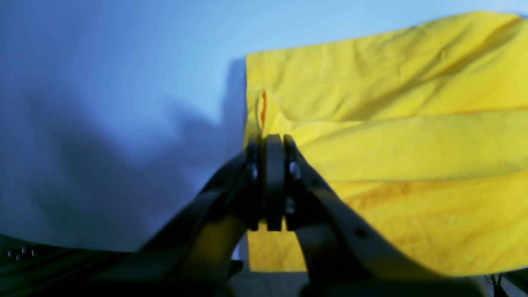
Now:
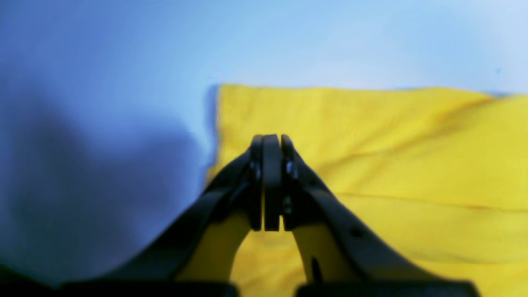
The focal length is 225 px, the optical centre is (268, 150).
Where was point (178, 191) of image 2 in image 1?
[219, 162]
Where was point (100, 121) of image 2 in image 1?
[143, 112]
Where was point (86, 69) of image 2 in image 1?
[123, 68]
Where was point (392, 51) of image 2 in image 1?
out of view
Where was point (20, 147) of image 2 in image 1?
[84, 145]
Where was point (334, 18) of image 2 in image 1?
out of view
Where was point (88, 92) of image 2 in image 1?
[129, 88]
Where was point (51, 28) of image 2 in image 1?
[88, 38]
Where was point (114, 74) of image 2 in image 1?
[147, 68]
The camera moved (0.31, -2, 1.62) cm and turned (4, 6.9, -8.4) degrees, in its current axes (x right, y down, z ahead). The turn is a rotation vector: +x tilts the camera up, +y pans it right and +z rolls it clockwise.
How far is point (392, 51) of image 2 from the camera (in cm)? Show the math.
Match in image 1: out of view, so can't triangulate
Depth by eye ≈ 19.9 cm
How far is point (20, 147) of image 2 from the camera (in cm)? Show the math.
Match in image 1: (84, 145)
Lens distortion: too large to triangulate
Depth by eye ≈ 22.3 cm
